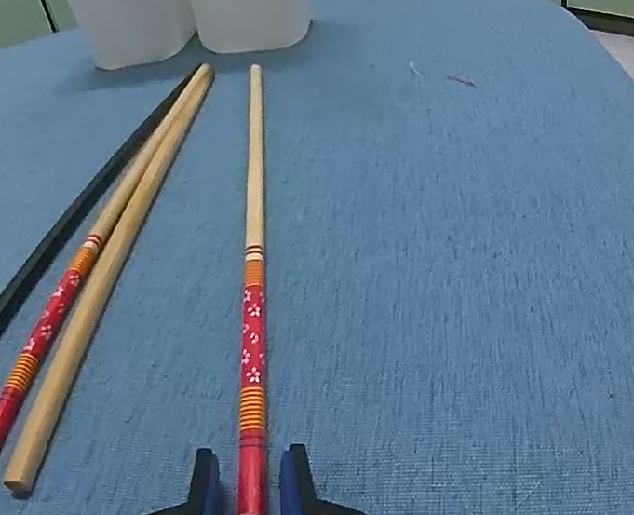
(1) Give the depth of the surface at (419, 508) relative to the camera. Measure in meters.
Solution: Around 0.113 meters.
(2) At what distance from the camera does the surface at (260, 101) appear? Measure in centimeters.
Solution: That's 25.9 centimeters.
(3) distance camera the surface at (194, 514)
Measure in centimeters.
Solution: Roughly 9.0 centimeters from the viewpoint.
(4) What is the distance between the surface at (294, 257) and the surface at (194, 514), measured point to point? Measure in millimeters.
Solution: About 101 millimeters.
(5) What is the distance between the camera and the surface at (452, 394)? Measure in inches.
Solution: Around 5.3 inches.
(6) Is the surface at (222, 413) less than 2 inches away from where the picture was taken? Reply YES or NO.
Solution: NO.
